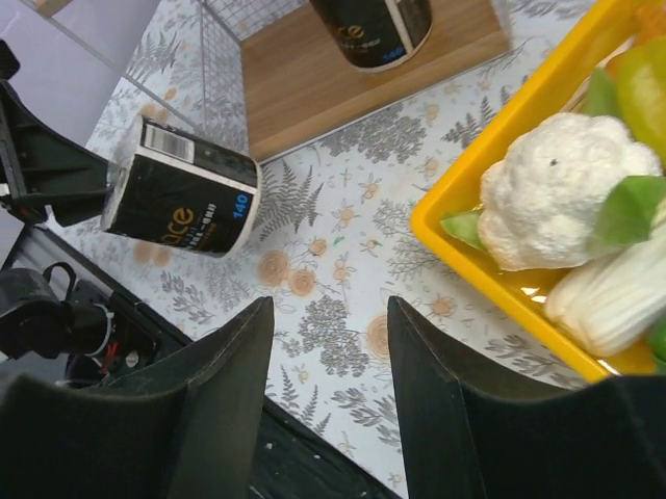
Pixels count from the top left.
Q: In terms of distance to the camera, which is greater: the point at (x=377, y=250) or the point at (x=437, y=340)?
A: As for the point at (x=377, y=250) and the point at (x=437, y=340), the farther away is the point at (x=377, y=250).
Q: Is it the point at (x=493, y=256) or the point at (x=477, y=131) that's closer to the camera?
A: Of the point at (x=493, y=256) and the point at (x=477, y=131), the one in front from the camera's view is the point at (x=493, y=256).
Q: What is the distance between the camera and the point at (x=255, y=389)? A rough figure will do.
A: The z-distance from the camera to the point at (x=255, y=389) is 12 centimetres.
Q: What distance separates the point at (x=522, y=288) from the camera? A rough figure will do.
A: The distance from the camera to the point at (x=522, y=288) is 31 centimetres.
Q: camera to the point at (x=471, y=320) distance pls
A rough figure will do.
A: Along the camera's viewing axis, the point at (x=471, y=320) is 33 centimetres out.
